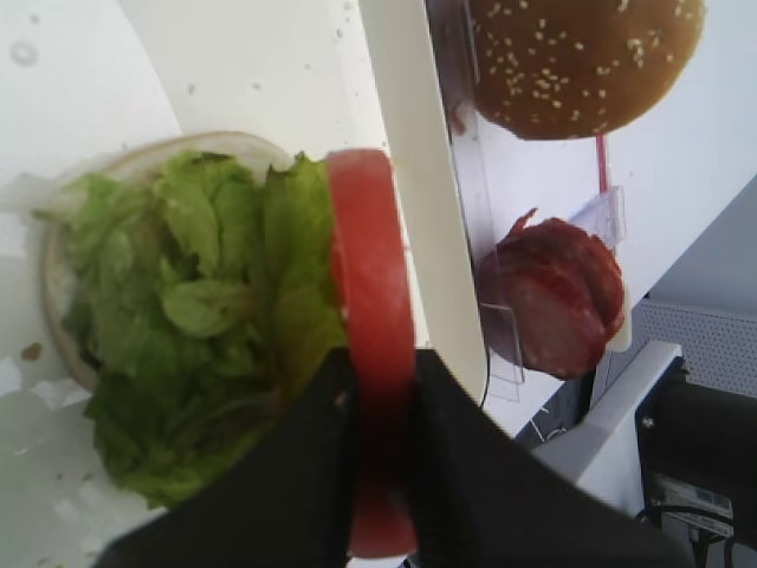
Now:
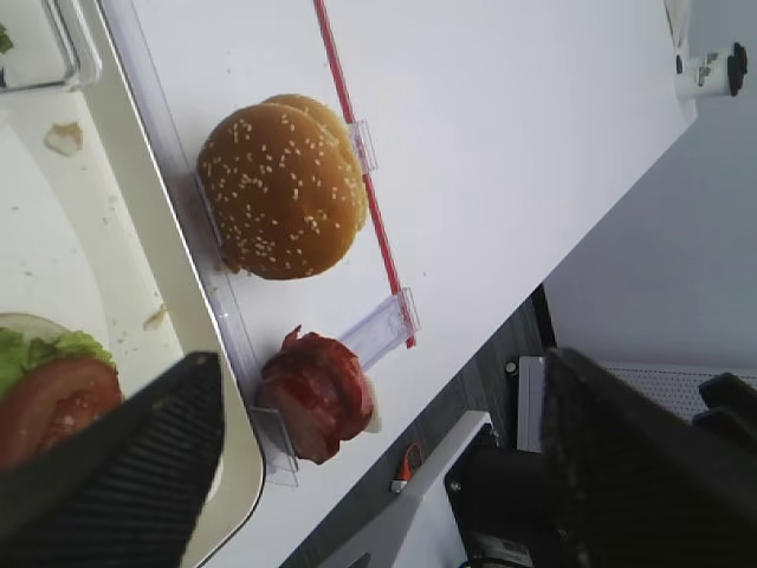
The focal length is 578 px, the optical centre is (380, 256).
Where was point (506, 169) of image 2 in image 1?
[717, 60]
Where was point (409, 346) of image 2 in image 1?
hidden
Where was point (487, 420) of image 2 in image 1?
[679, 353]
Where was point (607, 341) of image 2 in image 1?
[710, 288]
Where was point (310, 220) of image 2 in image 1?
[635, 46]
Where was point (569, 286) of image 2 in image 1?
hidden
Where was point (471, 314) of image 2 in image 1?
[665, 229]
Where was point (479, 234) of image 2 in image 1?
[684, 135]
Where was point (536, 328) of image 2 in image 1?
hidden
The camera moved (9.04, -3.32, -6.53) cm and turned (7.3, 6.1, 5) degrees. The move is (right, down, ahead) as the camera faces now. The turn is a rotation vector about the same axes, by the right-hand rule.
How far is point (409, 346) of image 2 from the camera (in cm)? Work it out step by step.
Match in image 1: hidden, so can't triangulate
Estimated depth ≈ 47.6 cm
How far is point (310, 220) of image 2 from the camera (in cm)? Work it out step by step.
Match in image 1: (635, 46)
Lens distortion: small
Without the rotation = (635, 46) rotated by (-7.3, -6.1, -5) degrees = (542, 115)
Parallax in x = 542 - 310 = 232 px
Pixels from centre = 542 - 380 = 162 px
Depth = (focal length * move right - pixels from centre * move ahead) / parallax = (578 * 9.04 - 162 * (-6.53)) / 232 = (5225.12 - (-1057.86)) / 232 = 6282.98 / 232 = 27.1 cm
